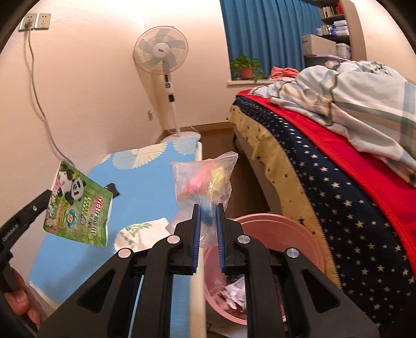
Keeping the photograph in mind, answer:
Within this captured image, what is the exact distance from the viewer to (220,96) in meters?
1.480

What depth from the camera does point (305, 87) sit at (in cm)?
43.5

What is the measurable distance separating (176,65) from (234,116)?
647 millimetres

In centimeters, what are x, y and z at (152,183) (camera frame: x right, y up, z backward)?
(-16.0, -3.7, -44.2)

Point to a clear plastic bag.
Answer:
(205, 179)

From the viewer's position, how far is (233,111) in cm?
109.7

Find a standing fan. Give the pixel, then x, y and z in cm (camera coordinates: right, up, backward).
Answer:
(166,65), at (-33.5, 86.2, -106.7)

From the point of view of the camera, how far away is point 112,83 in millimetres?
697

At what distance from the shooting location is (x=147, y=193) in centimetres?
40.8

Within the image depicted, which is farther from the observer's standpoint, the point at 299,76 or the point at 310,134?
the point at 299,76

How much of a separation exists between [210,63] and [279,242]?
5.038 feet

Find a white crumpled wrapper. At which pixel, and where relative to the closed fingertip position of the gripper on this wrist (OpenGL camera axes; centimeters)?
(140,231), offset (-12.9, -7.8, -14.2)

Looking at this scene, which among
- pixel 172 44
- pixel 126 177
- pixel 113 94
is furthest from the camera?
pixel 172 44

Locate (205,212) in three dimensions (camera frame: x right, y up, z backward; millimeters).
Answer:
(-2, -34, -130)

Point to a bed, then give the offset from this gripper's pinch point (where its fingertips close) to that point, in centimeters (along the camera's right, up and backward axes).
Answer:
[338, 182], offset (21.2, 1.8, -6.8)

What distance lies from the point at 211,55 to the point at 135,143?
1.081 meters

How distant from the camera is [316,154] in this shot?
262 mm

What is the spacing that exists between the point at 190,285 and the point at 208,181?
0.588 ft

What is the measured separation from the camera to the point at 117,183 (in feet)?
1.546

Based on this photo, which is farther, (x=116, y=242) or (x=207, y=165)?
(x=116, y=242)

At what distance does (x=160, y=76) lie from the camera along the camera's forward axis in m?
1.323

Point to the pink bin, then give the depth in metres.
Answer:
(273,234), 0.345 metres
